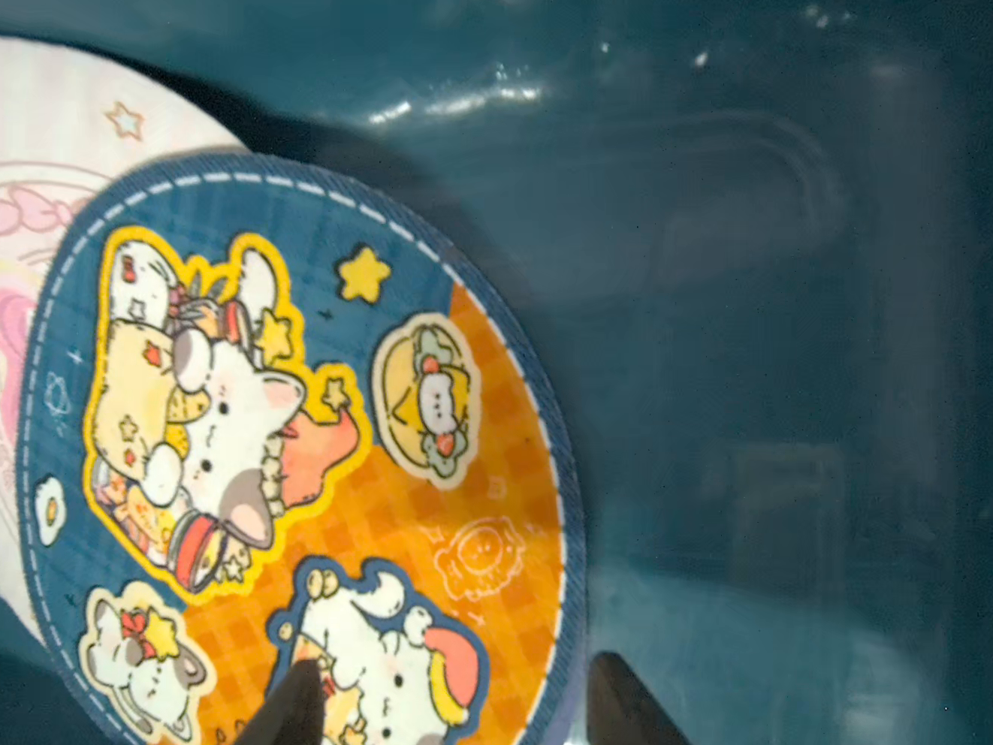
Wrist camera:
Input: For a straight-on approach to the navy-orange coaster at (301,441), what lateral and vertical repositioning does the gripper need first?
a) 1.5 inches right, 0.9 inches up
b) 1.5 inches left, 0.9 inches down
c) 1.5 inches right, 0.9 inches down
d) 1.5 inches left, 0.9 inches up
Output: d
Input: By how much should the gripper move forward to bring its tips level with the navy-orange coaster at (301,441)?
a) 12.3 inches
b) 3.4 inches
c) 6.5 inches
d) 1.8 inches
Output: d
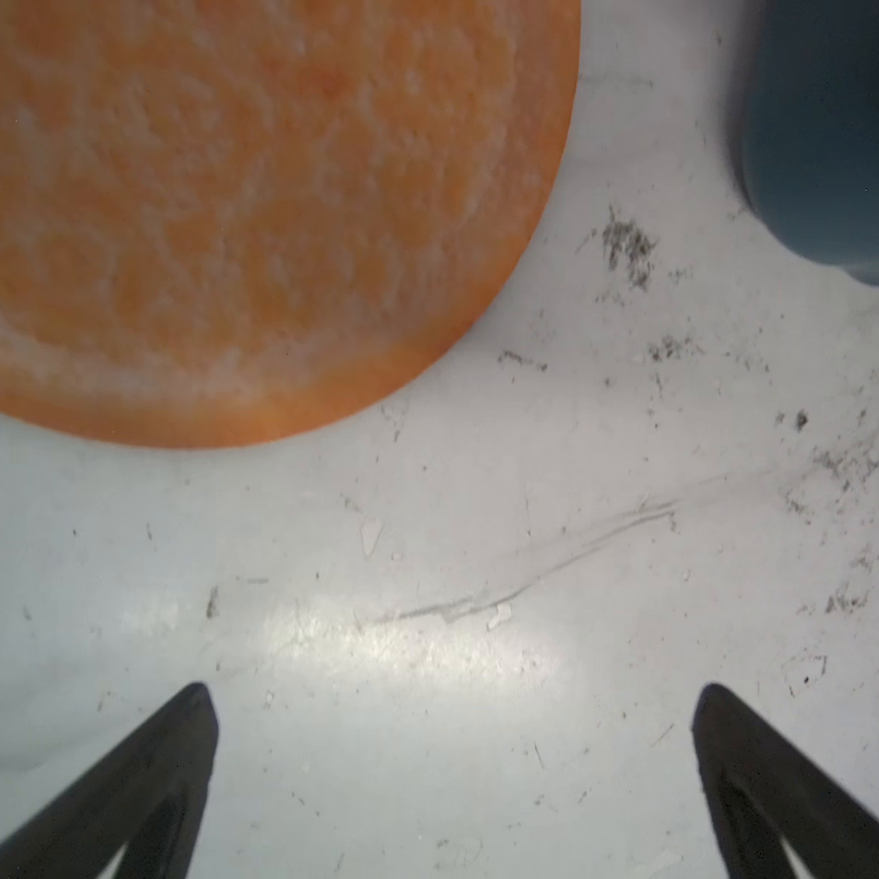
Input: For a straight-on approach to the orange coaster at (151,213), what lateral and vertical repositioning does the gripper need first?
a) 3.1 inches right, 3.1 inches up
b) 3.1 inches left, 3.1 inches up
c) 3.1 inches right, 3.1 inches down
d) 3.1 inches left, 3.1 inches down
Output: b
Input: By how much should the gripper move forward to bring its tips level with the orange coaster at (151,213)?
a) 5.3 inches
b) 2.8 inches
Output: b
